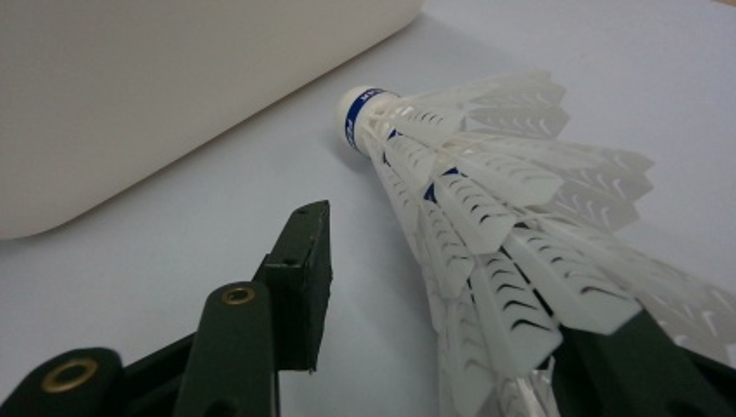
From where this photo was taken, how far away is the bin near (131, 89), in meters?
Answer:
approximately 0.124 m
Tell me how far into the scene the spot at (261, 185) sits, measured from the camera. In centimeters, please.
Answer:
approximately 15.3 cm
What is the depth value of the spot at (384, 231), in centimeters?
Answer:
approximately 13.6 cm
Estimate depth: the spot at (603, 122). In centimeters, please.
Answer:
approximately 16.5 cm
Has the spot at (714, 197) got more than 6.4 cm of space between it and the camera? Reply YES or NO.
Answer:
YES
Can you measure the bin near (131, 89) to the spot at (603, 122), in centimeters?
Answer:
approximately 18.6 cm
